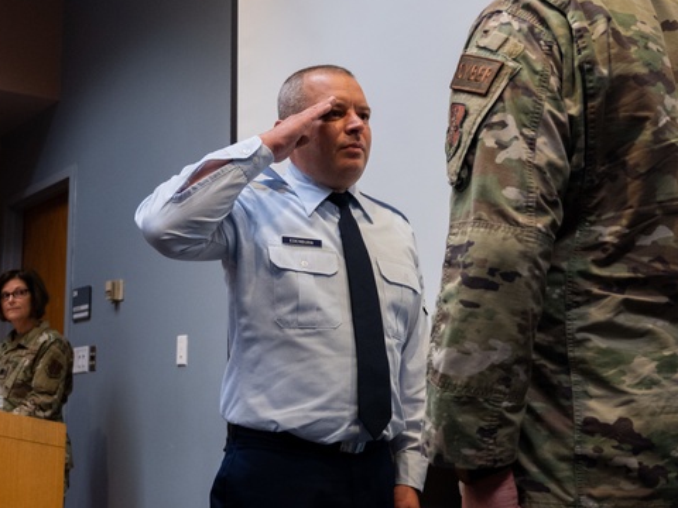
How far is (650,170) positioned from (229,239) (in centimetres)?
105

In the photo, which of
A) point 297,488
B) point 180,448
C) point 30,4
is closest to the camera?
point 297,488

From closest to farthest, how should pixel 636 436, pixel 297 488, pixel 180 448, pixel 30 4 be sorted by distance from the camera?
1. pixel 636 436
2. pixel 297 488
3. pixel 180 448
4. pixel 30 4

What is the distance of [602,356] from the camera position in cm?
104

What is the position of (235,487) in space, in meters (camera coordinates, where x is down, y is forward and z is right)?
(0.41, 1.78, -0.18)

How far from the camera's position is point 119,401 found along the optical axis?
401cm

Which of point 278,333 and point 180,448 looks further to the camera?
point 180,448

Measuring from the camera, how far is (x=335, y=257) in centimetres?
195

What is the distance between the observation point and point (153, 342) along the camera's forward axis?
3.78 meters

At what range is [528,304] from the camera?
1029 millimetres

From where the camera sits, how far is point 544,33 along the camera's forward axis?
3.64 ft

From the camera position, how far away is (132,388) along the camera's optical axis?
3.92m

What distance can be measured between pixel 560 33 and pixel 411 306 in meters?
1.01

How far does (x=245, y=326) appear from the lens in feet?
6.27

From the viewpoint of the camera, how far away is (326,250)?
6.40ft

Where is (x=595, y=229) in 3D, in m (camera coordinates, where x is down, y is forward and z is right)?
(-0.03, 1.09, 0.28)

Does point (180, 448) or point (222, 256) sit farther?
point (180, 448)

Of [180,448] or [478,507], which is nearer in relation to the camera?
[478,507]

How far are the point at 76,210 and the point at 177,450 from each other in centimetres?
140

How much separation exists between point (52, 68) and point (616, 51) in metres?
4.11

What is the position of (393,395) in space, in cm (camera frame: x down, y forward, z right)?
(27, 194, 10)

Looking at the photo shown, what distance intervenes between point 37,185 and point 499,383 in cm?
426

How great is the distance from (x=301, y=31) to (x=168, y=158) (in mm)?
1187
